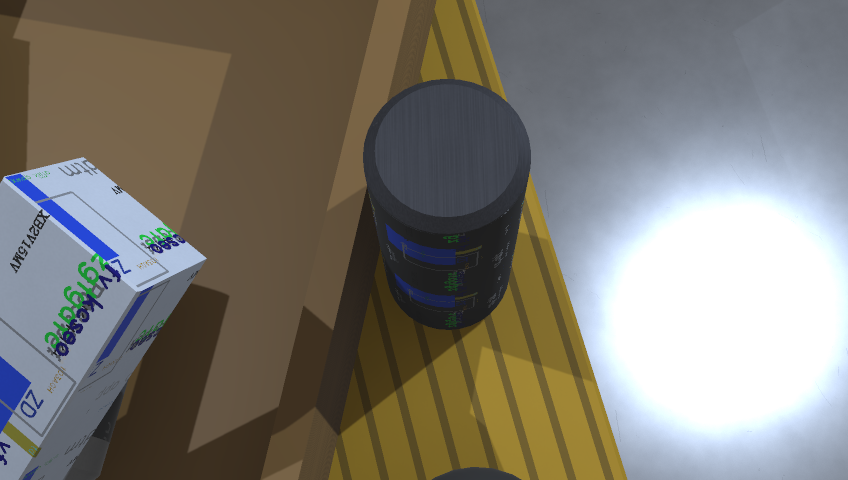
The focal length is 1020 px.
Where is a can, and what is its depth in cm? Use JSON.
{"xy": [447, 198], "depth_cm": 31.2}
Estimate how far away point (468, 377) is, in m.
0.429
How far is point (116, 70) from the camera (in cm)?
47.6
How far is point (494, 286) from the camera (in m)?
0.393
